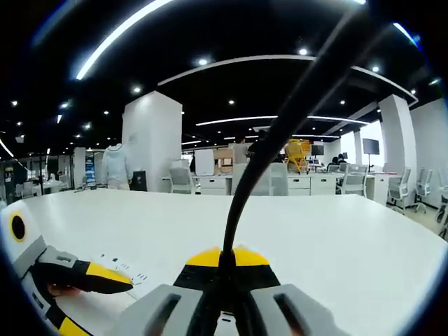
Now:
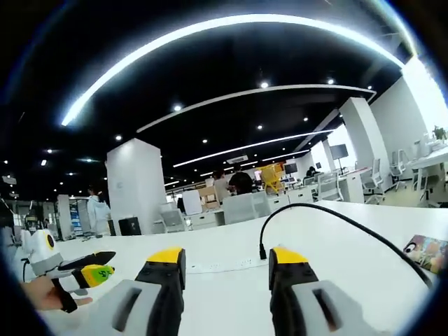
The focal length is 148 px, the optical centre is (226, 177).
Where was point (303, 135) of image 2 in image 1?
[336, 119]
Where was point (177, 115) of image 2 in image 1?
[202, 71]
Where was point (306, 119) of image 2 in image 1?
[343, 102]
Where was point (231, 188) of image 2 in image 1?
[250, 155]
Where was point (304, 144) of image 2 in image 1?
[335, 129]
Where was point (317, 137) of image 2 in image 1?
[350, 126]
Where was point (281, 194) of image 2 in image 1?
[303, 173]
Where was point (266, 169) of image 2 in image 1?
[292, 143]
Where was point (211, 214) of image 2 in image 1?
[222, 179]
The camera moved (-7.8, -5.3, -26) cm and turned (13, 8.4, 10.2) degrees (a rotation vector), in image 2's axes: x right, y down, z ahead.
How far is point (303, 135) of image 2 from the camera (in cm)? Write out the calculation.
In image 1: (336, 119)
Lens distortion: too large to triangulate
Depth ≈ 481.8 cm
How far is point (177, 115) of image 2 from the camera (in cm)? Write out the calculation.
In image 1: (202, 71)
Lens distortion: too large to triangulate
Depth ≈ 316.2 cm
